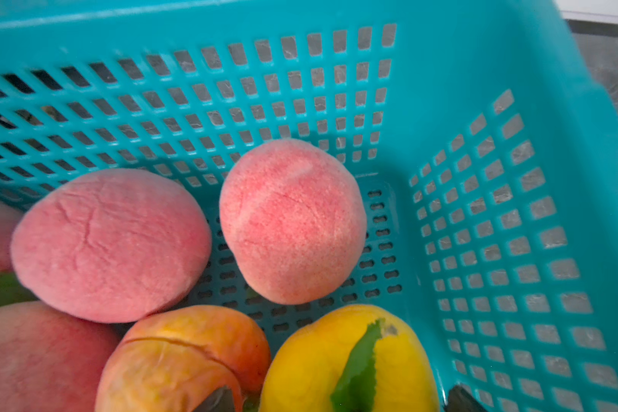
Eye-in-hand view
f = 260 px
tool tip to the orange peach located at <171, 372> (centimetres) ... 6.5
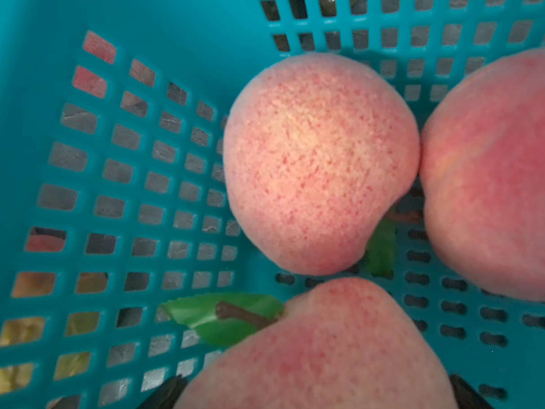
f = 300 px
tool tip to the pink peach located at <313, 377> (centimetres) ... 3.3
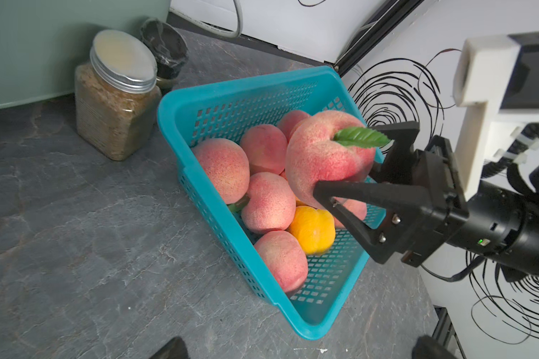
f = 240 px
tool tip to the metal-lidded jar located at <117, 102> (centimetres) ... 22.6
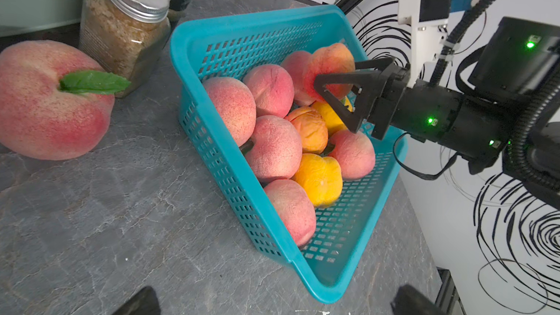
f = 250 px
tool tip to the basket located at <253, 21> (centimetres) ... 24.6
